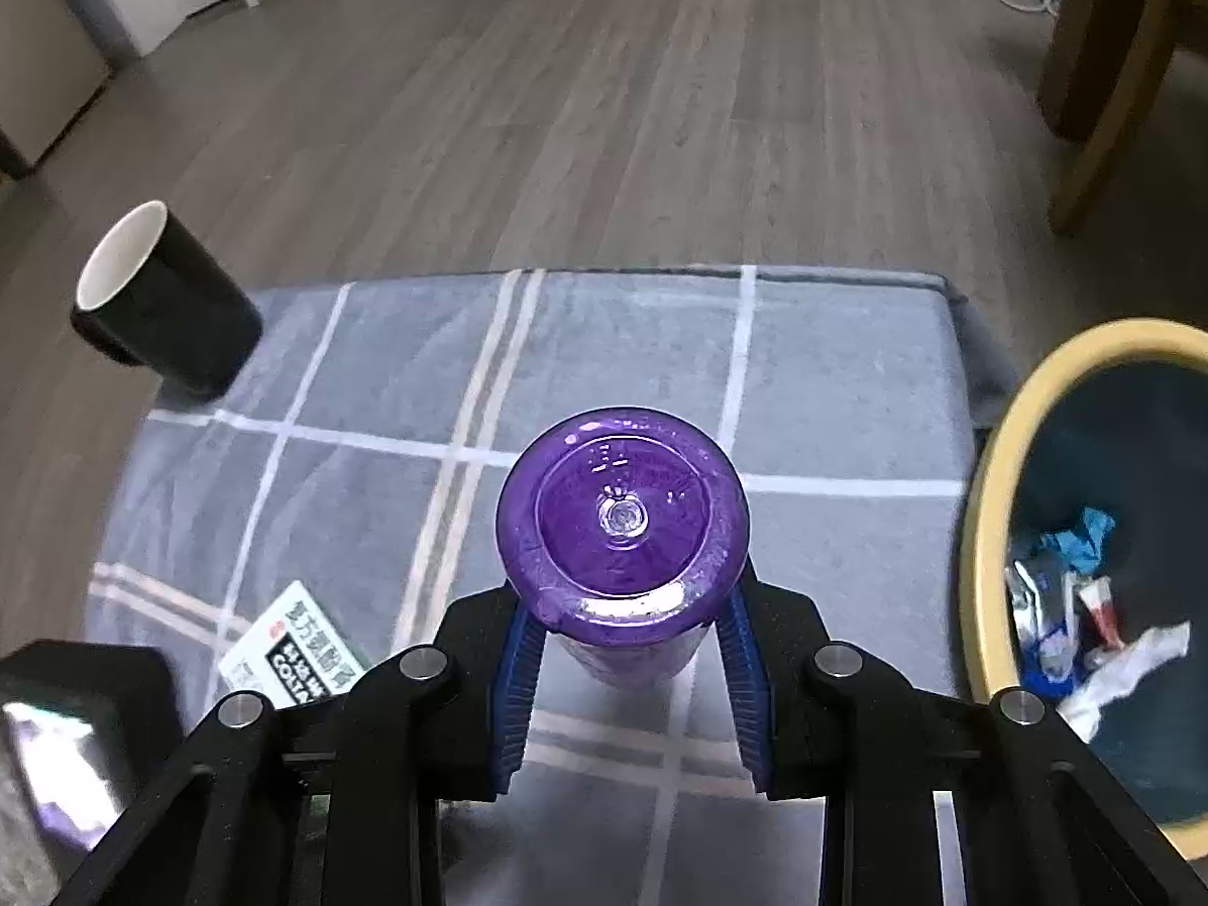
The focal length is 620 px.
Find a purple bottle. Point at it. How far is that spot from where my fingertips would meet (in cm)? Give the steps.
Where the fingertips would meet: pixel (640, 564), depth ≈ 12.9 cm
Purple bottle: pixel (624, 521), depth ≈ 10.0 cm
Forward = object depth - fingertip depth = 10.0 - 12.9 = -2.9 cm
Right of the fingertips ≈ -0.3 cm
Down from the fingertips ≈ -1.6 cm
Distance = sqrt(forward^2 + right^2 + down^2) = sqrt((-2.9)^2 + (-0.3)^2 + (-1.6)^2) = 3.3 cm
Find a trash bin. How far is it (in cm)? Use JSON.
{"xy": [1145, 421], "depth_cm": 27.0}
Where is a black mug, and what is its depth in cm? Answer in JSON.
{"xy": [153, 303], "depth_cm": 27.2}
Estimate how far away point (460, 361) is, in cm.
32.7
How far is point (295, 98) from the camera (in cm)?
100.4
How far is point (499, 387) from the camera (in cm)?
31.5
